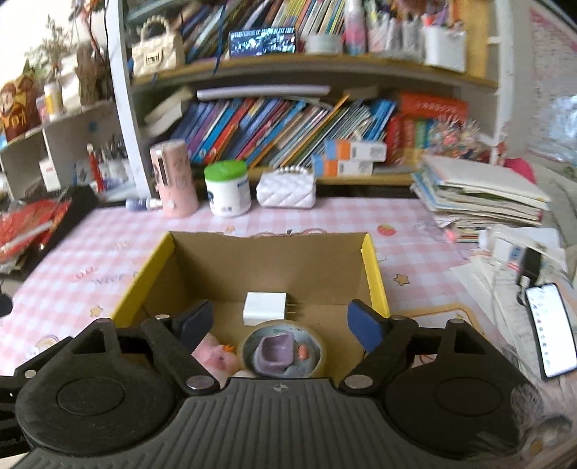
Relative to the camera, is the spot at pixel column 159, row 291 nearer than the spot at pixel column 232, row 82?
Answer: Yep.
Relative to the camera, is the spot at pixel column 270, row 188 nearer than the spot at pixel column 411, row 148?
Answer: Yep.
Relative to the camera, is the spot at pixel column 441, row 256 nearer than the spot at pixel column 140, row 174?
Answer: Yep.
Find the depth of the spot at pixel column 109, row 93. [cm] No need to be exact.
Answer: About 58 centimeters.
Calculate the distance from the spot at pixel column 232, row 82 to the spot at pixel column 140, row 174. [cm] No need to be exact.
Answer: About 34 centimeters.
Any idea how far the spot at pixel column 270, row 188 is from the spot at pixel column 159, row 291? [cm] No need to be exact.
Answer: About 35 centimeters.
